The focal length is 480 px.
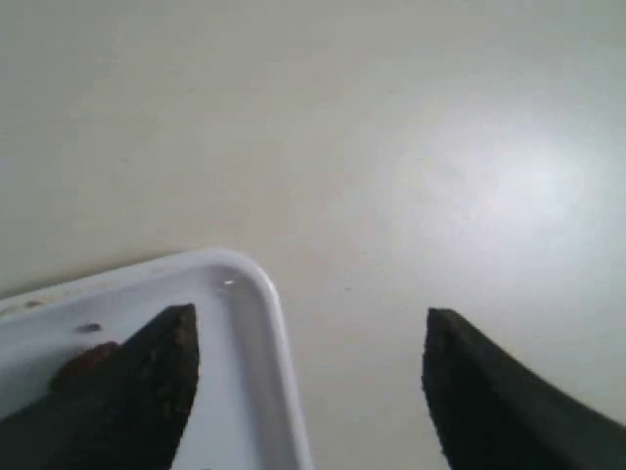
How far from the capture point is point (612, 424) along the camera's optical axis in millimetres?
71

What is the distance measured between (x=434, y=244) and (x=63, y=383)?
0.19 metres

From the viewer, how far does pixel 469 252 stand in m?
0.28

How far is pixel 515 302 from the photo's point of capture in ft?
0.98

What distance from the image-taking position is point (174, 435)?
0.10 m

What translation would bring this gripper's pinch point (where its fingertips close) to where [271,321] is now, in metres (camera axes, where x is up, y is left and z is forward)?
(-0.014, 0.018, 0.084)

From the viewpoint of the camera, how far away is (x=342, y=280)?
23.3 cm

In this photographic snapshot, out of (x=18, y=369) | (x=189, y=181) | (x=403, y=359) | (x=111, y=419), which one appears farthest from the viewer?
(x=403, y=359)

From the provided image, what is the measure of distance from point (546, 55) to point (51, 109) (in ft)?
0.98

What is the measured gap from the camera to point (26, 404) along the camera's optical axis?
162mm

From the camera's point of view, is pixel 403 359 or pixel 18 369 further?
pixel 403 359

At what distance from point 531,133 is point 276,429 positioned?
23.8cm

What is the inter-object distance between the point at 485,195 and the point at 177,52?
191 mm

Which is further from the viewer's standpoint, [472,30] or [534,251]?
[534,251]

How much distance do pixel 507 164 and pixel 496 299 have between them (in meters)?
0.08

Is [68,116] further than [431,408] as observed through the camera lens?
Yes

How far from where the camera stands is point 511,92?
305 millimetres

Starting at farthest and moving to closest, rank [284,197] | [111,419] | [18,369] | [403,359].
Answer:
[403,359] → [284,197] → [18,369] → [111,419]

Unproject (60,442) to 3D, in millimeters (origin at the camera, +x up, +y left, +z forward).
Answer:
(-30, 32, 63)

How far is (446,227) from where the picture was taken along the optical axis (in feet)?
0.89

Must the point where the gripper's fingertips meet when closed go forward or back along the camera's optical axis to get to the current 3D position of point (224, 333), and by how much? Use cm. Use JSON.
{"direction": "forward", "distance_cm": 7.9}

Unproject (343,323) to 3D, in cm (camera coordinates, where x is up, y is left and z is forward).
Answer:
(-5.3, -1.6, 23.2)

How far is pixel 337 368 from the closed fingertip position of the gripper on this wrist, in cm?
11.8

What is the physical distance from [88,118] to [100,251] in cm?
4.9

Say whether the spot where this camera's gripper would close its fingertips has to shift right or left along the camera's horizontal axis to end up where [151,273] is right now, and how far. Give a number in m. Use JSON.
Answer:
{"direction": "left", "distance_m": 0.061}

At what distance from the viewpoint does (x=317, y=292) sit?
0.23m

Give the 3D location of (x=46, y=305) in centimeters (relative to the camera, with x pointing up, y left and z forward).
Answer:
(-3.0, 8.7, 16.0)
